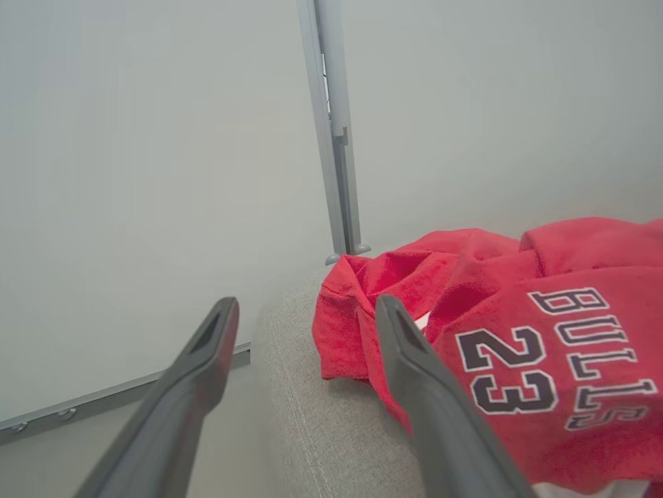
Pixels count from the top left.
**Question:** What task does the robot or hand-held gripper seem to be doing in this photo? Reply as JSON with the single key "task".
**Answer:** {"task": "picking up a red garment from a grey fabric surface"}

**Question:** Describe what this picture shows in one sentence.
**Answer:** Two dark gripper fingers reach toward a crumpled red garment marked "BULLS" and "23", lying on a grey fabric surface in front of pale panels with grey metal posts.

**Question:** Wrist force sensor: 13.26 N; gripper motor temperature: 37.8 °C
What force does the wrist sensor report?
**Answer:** The wrist force sensor reports 13.26 N.

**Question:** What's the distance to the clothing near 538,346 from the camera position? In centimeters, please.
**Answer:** Close to 13.5 cm.

